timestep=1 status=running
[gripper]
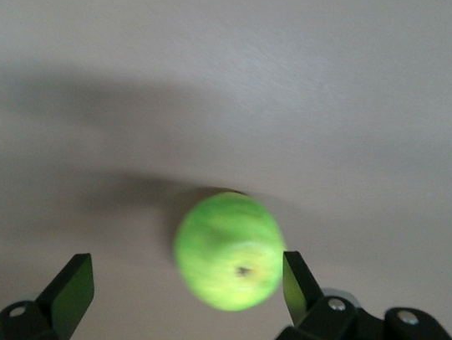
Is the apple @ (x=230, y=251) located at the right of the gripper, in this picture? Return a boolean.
true
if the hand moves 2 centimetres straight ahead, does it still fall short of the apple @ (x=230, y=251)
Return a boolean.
true
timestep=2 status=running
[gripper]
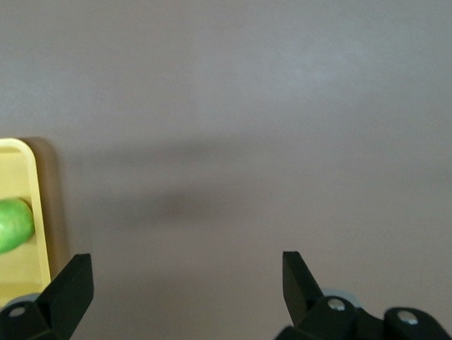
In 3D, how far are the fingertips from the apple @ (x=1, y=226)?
39.5 centimetres
